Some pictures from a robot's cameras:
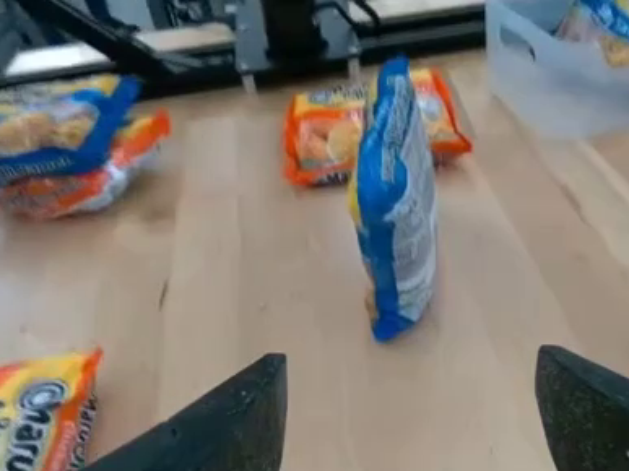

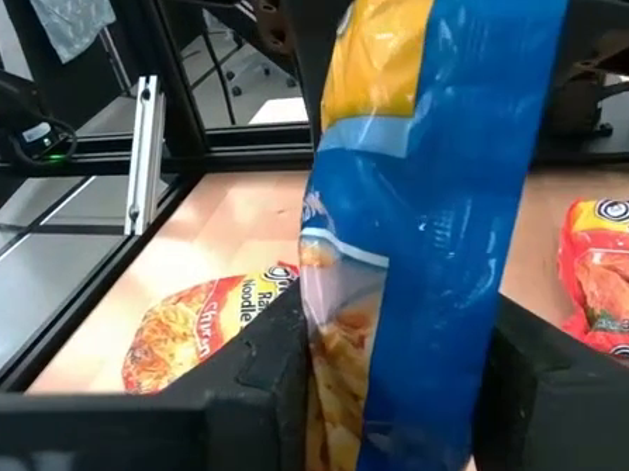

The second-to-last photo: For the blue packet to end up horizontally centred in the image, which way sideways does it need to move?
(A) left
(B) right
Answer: (B) right
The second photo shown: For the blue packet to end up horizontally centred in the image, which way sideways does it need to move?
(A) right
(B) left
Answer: (B) left
